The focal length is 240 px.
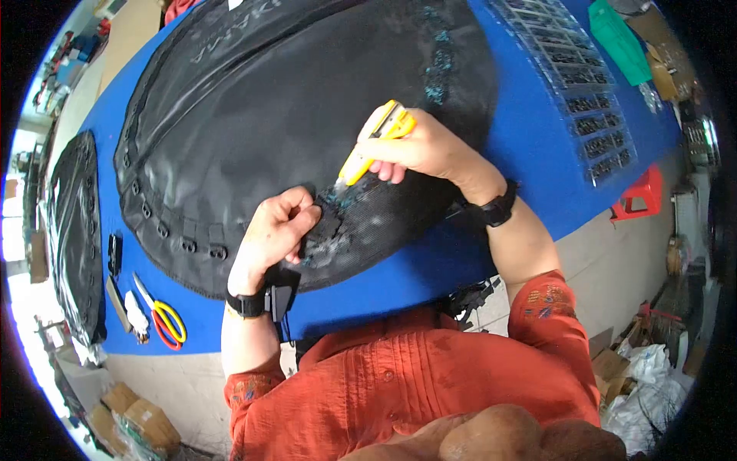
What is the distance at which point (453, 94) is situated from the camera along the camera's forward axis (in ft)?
1.08

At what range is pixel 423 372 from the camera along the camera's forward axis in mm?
225

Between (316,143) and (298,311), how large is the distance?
0.849 ft

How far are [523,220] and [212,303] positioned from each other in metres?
0.51

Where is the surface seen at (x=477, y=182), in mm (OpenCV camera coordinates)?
(123, -47, 238)

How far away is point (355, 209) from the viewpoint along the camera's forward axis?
336 mm

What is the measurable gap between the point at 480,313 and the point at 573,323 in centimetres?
102.2

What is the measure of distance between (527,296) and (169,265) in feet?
2.03

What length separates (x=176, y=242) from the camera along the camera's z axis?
1.119 feet

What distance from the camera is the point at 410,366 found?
23.9 cm

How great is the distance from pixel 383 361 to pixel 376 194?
0.23m

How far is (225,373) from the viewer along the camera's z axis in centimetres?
29.2

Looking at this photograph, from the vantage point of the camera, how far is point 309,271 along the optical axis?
0.34 m

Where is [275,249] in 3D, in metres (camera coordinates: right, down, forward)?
(-0.106, 0.029, 0.261)

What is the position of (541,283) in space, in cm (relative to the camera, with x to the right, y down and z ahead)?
(24.3, 8.2, 25.2)

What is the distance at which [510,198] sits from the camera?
251mm

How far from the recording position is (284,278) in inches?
13.27
